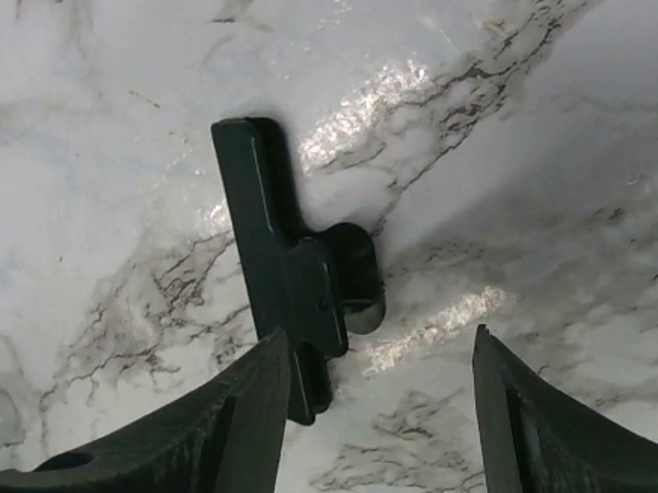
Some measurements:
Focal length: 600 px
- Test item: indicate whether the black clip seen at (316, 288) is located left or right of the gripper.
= left
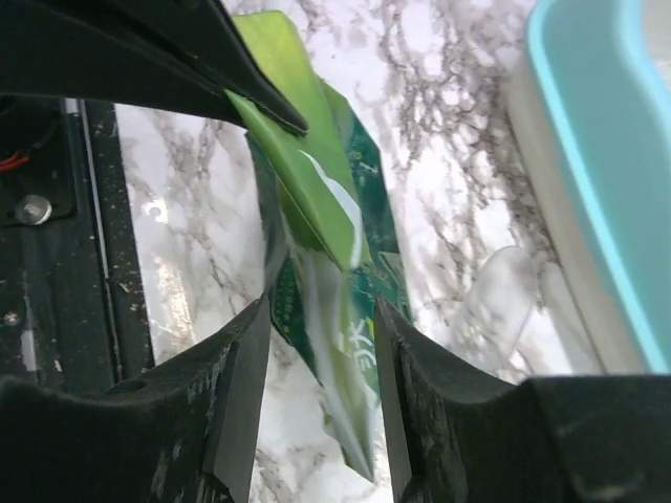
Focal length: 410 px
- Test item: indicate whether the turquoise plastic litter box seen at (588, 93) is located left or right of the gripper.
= right
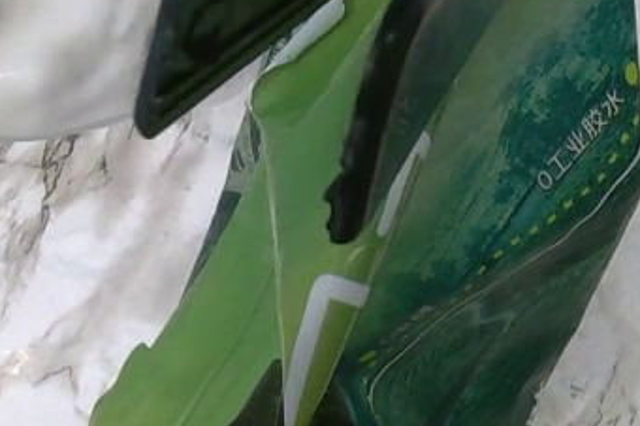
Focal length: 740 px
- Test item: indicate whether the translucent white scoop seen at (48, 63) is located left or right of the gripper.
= left
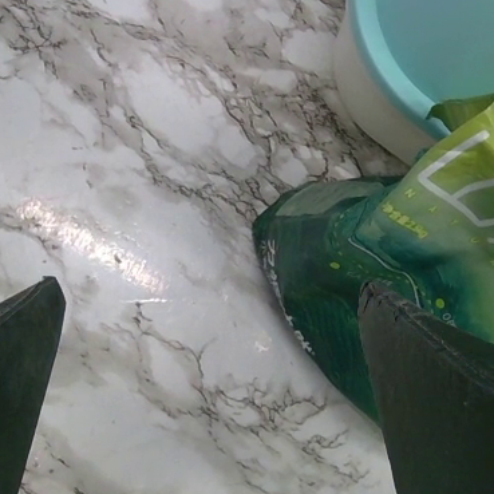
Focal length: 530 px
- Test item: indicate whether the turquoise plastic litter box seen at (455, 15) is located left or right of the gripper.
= right
